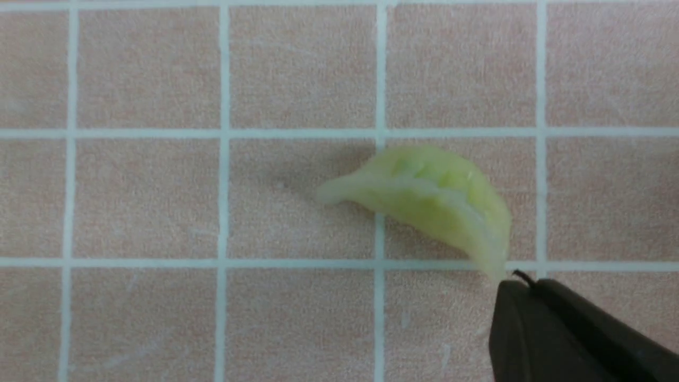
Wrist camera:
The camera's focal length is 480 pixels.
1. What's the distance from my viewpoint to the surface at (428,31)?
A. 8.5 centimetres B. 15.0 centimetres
B.
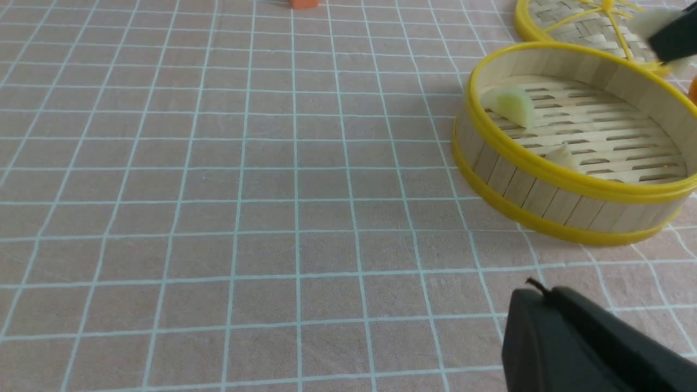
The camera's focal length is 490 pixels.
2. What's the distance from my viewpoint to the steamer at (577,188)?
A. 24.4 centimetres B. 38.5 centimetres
B.
